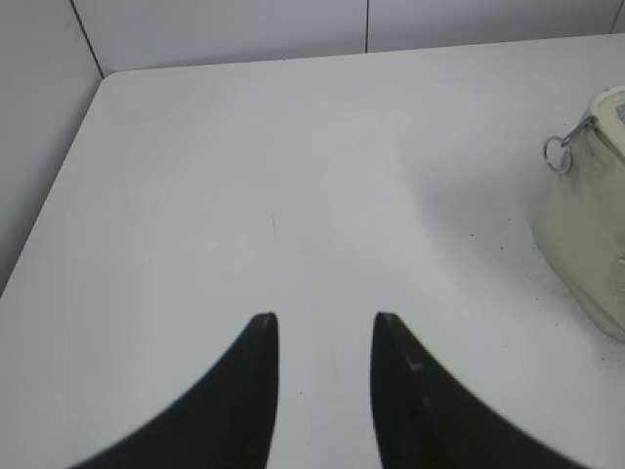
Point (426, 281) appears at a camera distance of 42 centimeters.
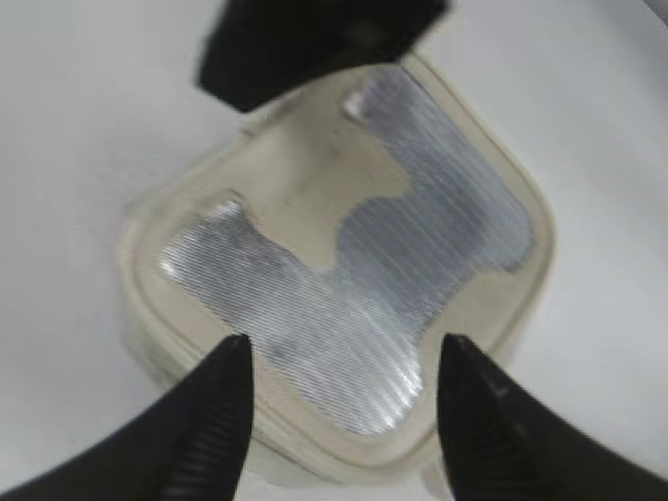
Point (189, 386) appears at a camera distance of 9 centimeters.
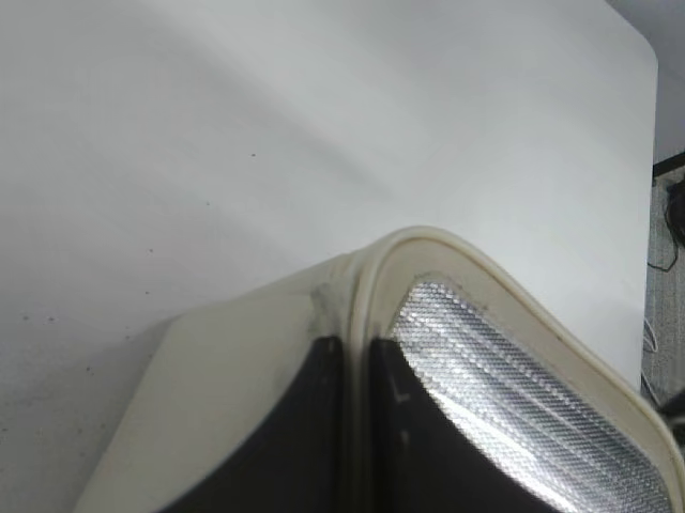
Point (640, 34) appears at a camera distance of 54 centimeters.
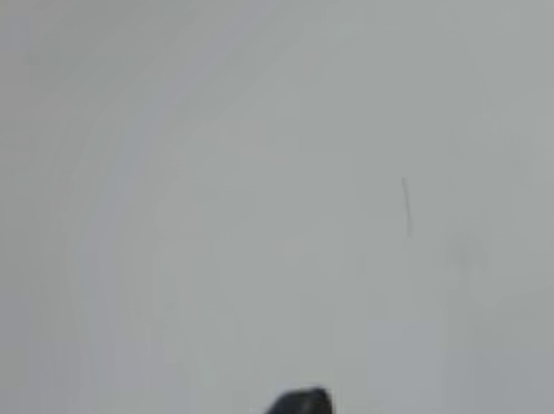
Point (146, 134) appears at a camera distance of 53 centimeters.
